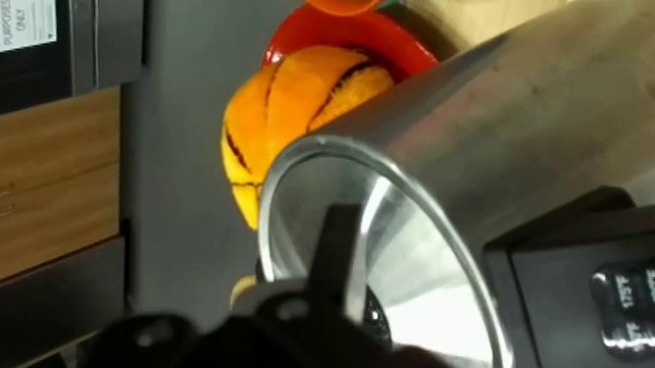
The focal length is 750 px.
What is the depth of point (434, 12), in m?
0.487
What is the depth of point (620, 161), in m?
0.243
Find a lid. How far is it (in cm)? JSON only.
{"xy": [418, 266], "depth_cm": 22.0}
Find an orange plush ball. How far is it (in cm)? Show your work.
Position in the image: (328, 77)
Endpoints: (229, 178), (350, 50)
Size in pixels = √((350 − 229)² + (178 − 50)²) = 176 px
Real size ≈ 12.1 cm
Depth = focal length × real size ÷ size in pixels = 750 × 12.1 ÷ 176 = 51.6 cm
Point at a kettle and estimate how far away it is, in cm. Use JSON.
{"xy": [559, 169], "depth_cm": 23.3}
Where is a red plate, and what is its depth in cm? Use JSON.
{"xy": [368, 32], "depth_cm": 50.0}
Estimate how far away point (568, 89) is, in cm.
26.1
